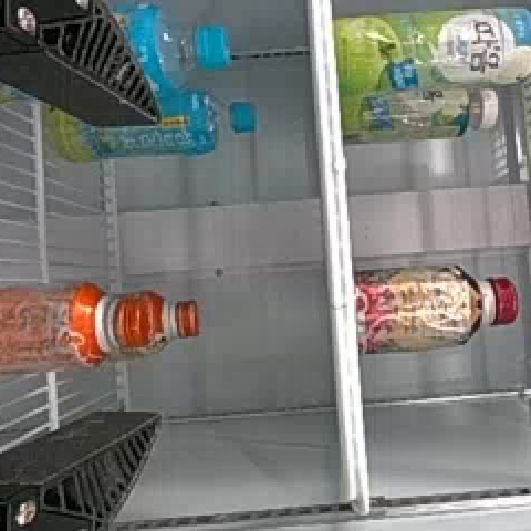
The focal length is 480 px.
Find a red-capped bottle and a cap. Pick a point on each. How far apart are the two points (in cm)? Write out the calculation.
Red-capped bottle: pixel (25, 328), depth ≈ 33.7 cm
Cap: pixel (213, 38), depth ≈ 35.9 cm
Offset in the image plane ≈ 25.0 cm
Depth offset = 35.9 − 33.7 = 2.2 cm
Total distance = √(offset in the image plane² + depth offset²) = √(25.0² + 2.2²) = 25.1 cm
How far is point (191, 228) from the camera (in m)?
0.64
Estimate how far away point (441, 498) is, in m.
0.34
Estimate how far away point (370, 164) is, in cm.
66.6
